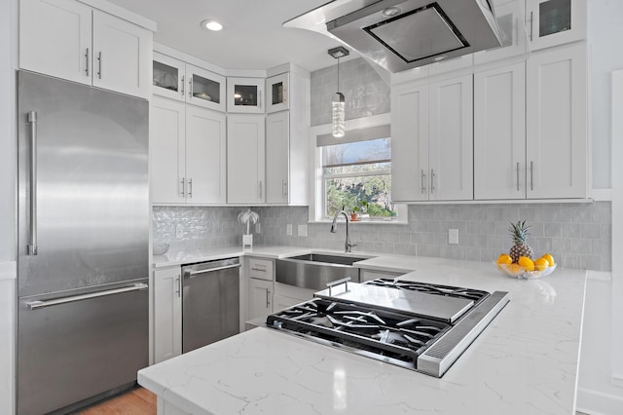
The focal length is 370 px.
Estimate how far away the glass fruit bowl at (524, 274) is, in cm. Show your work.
Edge pixels: (497, 268), (556, 268)
Real size ≈ 31.6 cm
Apparent size = 556 − 497 = 59 px
Depth = focal length × real size / apparent size = 370 × 31.6 / 59 = 198.2 cm
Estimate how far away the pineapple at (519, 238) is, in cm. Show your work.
Edge pixels: (511, 222), (517, 261)
Real size ≈ 22.0 cm
Apparent size = √((517 − 511)² + (261 − 222)²) = 39 px
Depth = focal length × real size / apparent size = 370 × 22.0 / 39 = 208.7 cm
